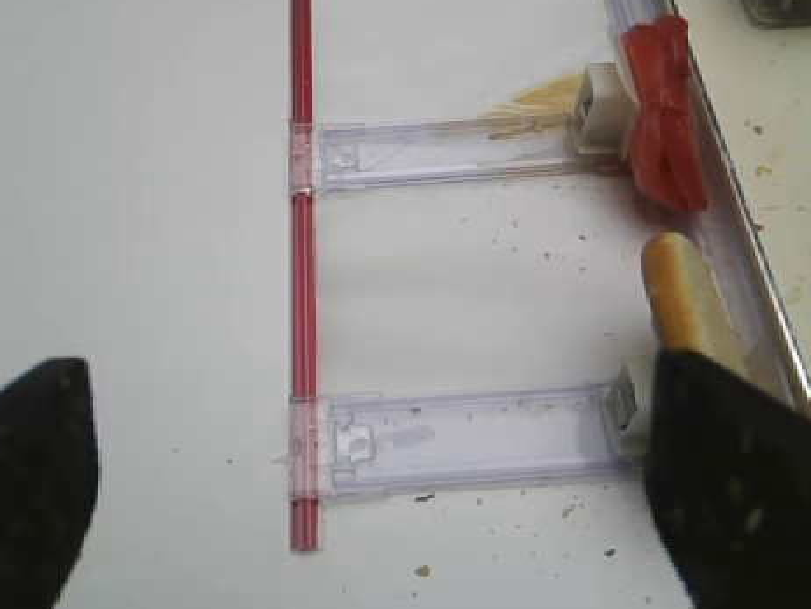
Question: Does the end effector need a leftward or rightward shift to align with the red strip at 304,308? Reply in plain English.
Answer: To line up with the red strip at 304,308, the gripper must shift left.

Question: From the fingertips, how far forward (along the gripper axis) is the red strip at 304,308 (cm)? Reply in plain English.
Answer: Moving straight along its axis, the tool tip reaches the level of the red strip at 304,308 after 22.3 cm.

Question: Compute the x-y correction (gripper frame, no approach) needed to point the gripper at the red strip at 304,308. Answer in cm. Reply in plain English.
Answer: Aligning the claw with the red strip at 304,308 in the gripper's frame takes 2.6 cm left and 10.0 cm down.

